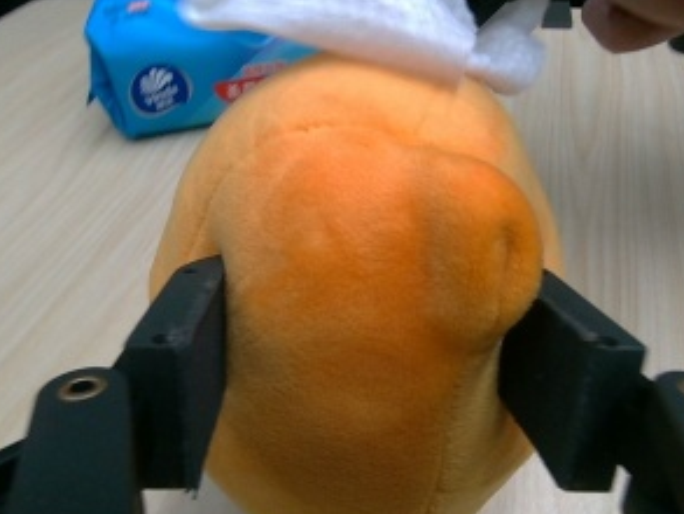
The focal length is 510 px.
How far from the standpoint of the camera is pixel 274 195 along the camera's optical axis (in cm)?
8.2

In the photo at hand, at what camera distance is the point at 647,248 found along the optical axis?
22.8 centimetres

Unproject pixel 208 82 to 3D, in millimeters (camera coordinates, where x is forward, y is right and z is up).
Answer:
(291, -78, 101)

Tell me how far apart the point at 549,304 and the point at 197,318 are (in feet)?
0.179

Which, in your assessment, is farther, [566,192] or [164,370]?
[566,192]

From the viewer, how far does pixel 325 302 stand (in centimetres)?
7.8

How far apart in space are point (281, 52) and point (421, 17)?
0.199m

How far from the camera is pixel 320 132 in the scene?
0.084 metres

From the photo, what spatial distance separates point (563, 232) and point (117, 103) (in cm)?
25.3

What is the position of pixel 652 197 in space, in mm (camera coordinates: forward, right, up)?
(250, 148, 28)

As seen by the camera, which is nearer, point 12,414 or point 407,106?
point 407,106

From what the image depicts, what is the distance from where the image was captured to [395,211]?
7.7 cm

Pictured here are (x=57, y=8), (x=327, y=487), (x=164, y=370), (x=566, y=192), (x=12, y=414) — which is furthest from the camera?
(x=57, y=8)

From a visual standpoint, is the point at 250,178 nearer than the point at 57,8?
Yes

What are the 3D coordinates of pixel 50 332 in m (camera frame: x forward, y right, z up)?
(0.211, -0.126, -0.033)

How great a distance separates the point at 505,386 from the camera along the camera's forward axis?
92mm

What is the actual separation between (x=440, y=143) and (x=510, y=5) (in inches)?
2.64

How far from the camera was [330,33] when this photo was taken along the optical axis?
0.302ft

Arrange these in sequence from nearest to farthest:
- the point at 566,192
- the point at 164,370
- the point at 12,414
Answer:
1. the point at 164,370
2. the point at 12,414
3. the point at 566,192

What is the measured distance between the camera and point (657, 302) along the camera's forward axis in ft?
0.679

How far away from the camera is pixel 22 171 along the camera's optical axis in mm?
296

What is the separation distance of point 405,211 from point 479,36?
0.236 ft
